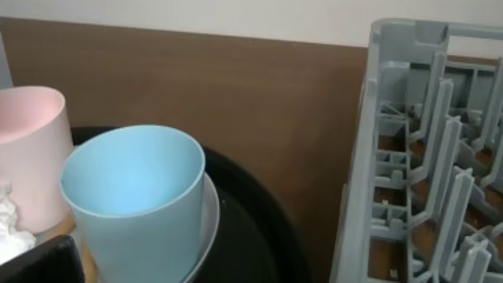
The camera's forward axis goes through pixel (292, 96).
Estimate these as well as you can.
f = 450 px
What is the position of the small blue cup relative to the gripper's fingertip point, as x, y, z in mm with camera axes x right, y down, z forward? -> (-99, 17, 184)
